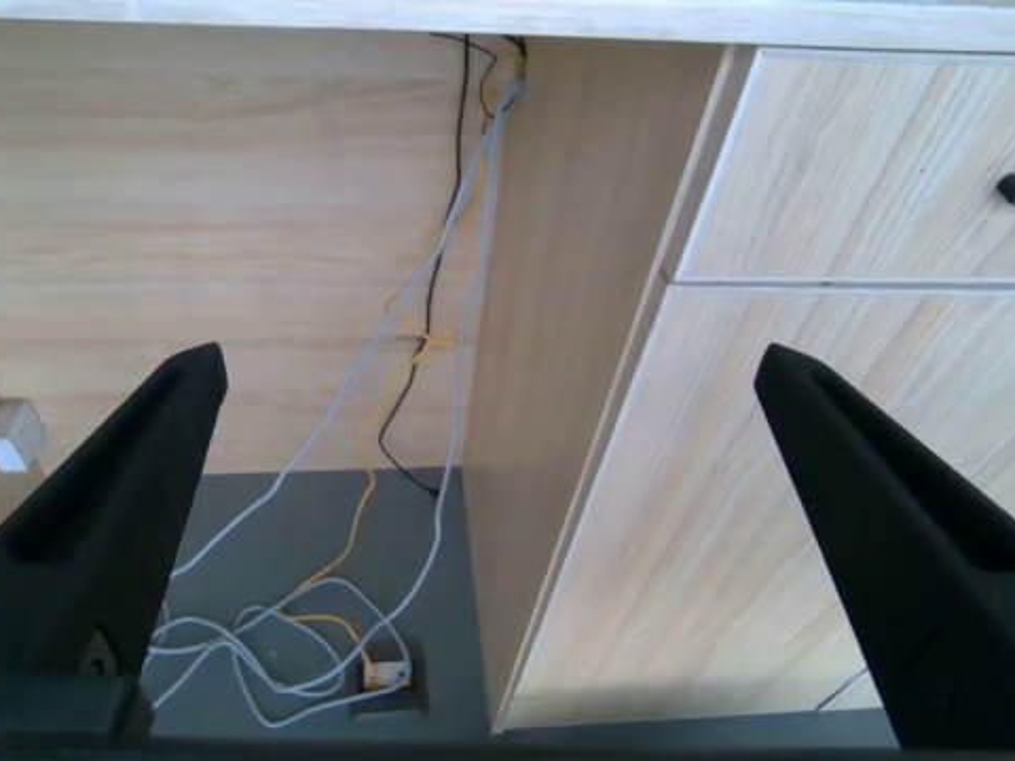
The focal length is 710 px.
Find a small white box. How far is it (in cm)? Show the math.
Location: (15, 432)
Edge pixels: (13, 400), (13, 470)
Apparent span = 470 - 400 = 70 px
Physical span ≈ 10.4 cm
Depth = focal length · physical span / apparent span = 710 · 10.4 / 70 = 105.5 cm
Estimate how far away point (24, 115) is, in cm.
79.0
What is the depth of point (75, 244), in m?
0.91
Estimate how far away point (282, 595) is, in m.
1.12
